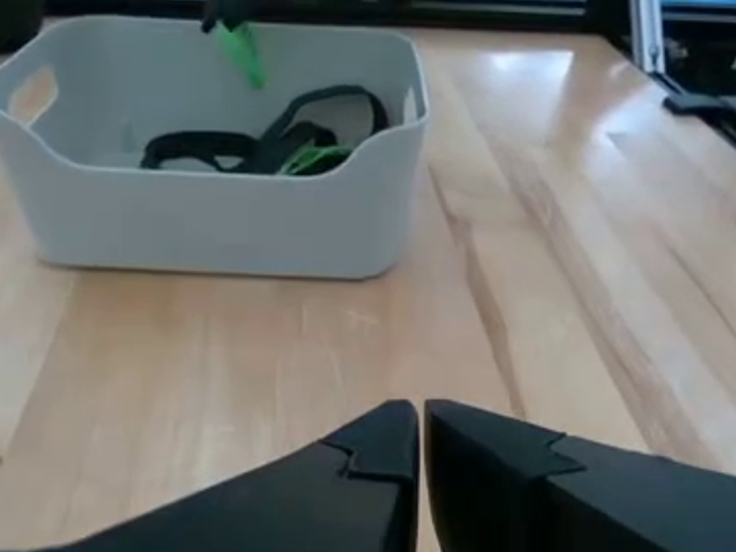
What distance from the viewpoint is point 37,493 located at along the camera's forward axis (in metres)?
0.215

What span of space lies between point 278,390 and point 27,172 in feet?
0.474

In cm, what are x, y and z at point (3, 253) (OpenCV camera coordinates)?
(-18.1, -1.1, 32.2)

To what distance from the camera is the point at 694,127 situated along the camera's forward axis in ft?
1.671

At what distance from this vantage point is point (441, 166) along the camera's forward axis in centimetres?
43.0

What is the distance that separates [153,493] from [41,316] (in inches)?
4.46

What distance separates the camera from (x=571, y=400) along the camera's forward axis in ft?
0.879

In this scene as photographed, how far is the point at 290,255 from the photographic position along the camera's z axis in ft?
1.016

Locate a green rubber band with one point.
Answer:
(239,45)

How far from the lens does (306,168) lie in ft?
1.127

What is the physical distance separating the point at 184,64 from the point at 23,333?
186 millimetres

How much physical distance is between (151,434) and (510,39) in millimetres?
557

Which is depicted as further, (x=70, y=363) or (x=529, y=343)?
(x=529, y=343)

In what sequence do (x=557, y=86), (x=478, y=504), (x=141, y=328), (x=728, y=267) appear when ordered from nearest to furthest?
(x=478, y=504) < (x=141, y=328) < (x=728, y=267) < (x=557, y=86)

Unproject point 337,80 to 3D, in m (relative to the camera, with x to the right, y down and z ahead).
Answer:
(-0.018, -0.114, 0.391)

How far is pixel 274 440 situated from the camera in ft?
0.787

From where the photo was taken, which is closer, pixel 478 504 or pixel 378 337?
pixel 478 504

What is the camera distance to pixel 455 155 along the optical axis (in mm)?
443
